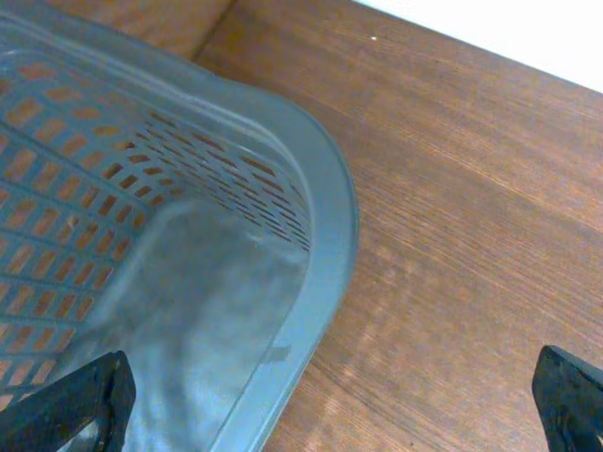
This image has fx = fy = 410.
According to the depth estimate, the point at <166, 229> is 49.7 cm from the camera.
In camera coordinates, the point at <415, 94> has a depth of 48.0 cm.
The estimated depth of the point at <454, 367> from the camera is 39.0 cm.
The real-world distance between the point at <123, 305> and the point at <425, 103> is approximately 42.3 cm.
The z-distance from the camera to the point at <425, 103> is 47.4 cm.
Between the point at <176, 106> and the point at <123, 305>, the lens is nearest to the point at <176, 106>.
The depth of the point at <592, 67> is 41.5 cm.
